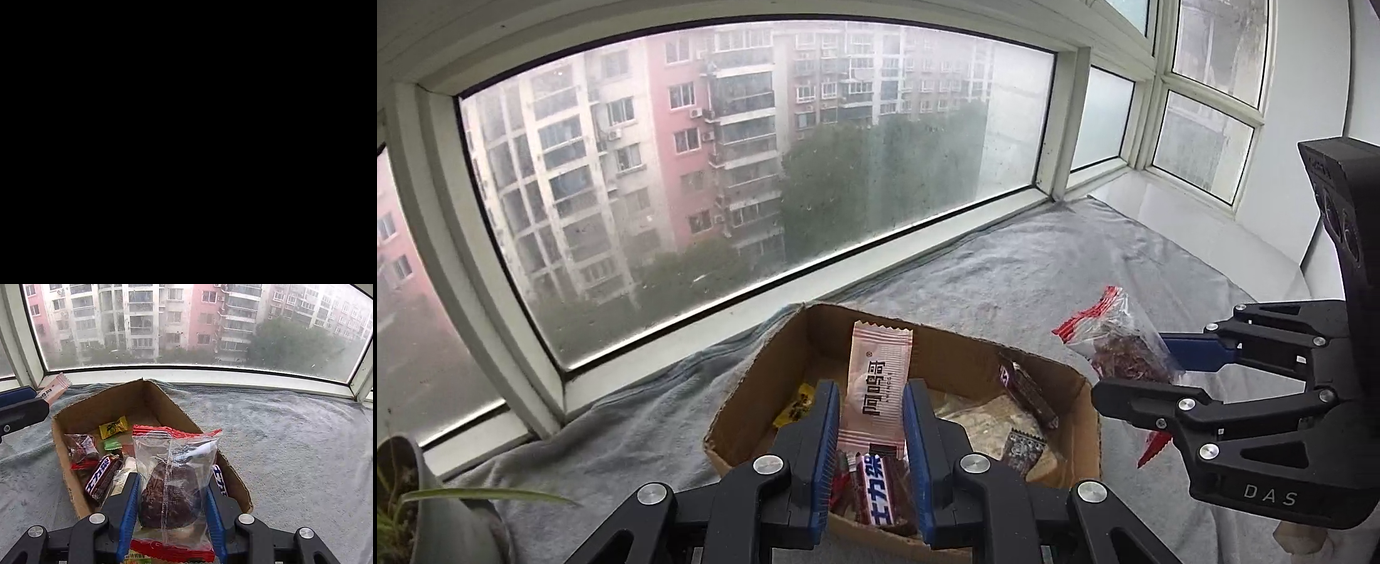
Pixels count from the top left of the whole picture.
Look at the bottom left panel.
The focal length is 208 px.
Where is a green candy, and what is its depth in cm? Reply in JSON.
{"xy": [112, 444], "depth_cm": 28.1}
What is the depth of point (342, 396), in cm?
42.3
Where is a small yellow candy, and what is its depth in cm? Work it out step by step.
Location: (113, 426)
Opposite edges: (99, 433), (127, 422)
Apparent size = √((127 - 99)² + (433 - 422)²) = 30 px
Physical size ≈ 4.9 cm
Distance = focal length × physical size / apparent size = 208 × 4.9 / 30 = 34.0 cm
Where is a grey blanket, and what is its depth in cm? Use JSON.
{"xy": [319, 466], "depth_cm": 29.1}
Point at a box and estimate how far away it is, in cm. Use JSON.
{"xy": [66, 456], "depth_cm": 25.6}
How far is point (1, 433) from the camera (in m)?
0.098
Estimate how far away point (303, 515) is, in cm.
23.8
